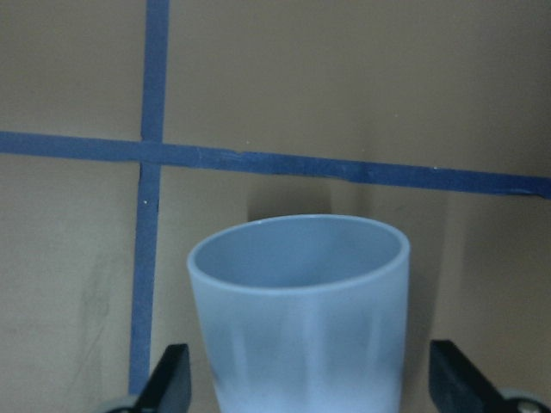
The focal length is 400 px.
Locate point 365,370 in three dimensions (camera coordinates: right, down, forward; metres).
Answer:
(0.031, 0.057, 0.139)

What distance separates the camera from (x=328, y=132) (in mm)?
183

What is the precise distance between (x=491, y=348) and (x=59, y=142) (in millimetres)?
229

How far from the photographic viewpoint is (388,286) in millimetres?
142

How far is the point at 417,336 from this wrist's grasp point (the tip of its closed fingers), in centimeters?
6.7

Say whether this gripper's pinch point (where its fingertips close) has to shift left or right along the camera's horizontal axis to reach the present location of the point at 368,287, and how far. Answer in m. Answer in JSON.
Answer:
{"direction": "right", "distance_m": 0.019}

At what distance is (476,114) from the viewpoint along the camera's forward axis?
0.181m

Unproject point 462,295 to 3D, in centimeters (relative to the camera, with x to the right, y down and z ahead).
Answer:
(8.9, 4.3, 19.3)

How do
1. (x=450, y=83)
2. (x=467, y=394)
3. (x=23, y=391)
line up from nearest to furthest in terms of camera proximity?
1. (x=467, y=394)
2. (x=450, y=83)
3. (x=23, y=391)

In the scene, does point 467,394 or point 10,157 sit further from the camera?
point 10,157

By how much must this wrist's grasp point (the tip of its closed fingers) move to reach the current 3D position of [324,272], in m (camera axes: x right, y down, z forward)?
(0.010, -0.027, 0.026)

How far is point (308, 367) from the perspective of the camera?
0.132 metres

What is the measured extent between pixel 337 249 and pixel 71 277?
128mm

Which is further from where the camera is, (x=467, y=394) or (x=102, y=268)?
(x=102, y=268)

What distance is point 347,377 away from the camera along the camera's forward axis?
136 millimetres

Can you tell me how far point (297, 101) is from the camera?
18.1 cm

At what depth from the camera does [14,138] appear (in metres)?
0.185

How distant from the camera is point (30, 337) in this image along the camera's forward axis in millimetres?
198

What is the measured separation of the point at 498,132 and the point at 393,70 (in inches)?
2.20

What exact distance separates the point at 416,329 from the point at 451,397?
0.226 feet

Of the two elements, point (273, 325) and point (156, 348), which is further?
point (156, 348)

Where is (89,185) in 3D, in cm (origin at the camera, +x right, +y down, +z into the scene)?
(-8.8, -1.0, 18.7)

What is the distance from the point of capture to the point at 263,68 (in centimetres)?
17.9

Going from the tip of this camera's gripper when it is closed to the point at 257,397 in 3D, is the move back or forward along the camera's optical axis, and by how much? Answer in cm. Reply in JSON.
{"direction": "back", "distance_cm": 2.1}

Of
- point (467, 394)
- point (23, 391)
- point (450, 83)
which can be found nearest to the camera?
point (467, 394)

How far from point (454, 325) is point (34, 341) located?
8.15 inches

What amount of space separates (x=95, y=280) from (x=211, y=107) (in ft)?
0.328
